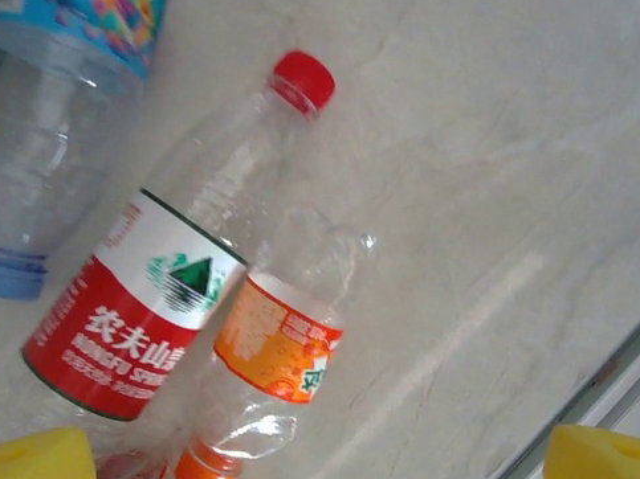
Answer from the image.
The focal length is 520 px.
the red-capped bottle at pixel (164, 311) depth from viewpoint	221 millimetres
the orange-capped bottle at pixel (276, 351)/point (355, 295) farther from lens	Point (355, 295)
